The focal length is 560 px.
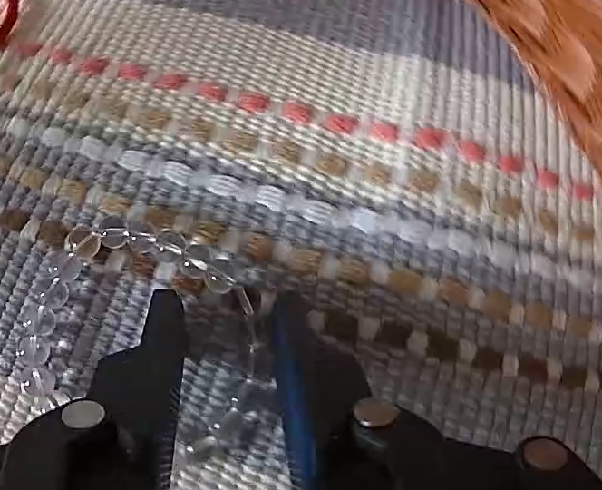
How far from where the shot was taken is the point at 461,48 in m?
0.167

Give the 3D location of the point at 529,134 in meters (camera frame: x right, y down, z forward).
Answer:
(0.070, -0.031, 0.158)

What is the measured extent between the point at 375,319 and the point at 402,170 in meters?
0.042

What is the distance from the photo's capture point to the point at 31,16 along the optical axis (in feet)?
0.529

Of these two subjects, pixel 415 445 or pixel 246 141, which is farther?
pixel 246 141

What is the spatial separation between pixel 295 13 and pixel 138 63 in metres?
0.053

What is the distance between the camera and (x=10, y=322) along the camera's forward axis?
12.4 centimetres

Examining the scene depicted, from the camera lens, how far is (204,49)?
0.161 meters

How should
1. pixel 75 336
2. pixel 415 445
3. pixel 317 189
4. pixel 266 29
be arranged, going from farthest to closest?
pixel 266 29
pixel 317 189
pixel 75 336
pixel 415 445

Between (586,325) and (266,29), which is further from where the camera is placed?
(266,29)

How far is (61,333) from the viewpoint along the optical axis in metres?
0.125

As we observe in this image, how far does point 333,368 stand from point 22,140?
0.109 m

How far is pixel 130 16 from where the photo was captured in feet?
0.538

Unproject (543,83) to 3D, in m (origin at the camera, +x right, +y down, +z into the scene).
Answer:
(0.079, -0.048, 0.161)

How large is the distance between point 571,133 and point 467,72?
3.9 centimetres

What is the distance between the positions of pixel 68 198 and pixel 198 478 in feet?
0.259

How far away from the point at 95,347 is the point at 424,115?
4.30 inches

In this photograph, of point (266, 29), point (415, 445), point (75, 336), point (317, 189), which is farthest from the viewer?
point (266, 29)

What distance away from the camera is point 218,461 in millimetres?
118

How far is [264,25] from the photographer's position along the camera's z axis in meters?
0.166

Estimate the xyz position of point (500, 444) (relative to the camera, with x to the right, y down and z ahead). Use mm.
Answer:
(49, 49, 124)

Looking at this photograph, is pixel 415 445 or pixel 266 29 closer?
pixel 415 445

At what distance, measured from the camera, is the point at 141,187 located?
0.141 meters
